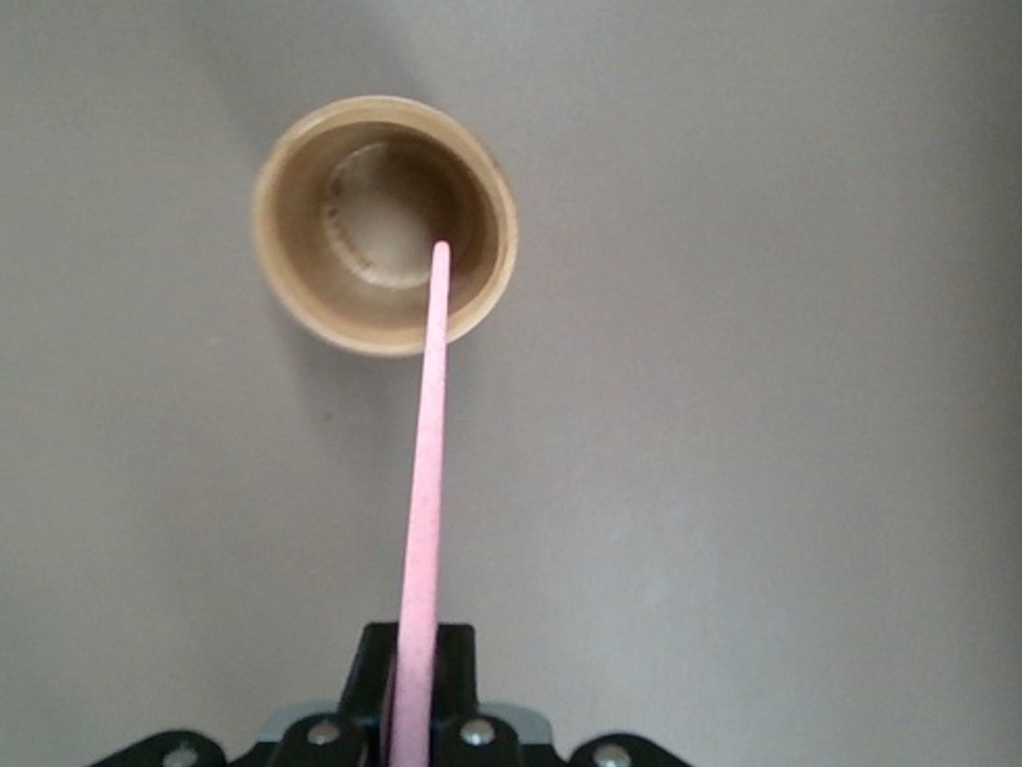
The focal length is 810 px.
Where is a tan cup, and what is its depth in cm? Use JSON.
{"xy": [377, 178], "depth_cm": 36.4}
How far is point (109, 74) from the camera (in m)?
0.360
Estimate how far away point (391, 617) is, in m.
0.436
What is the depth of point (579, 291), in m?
0.398
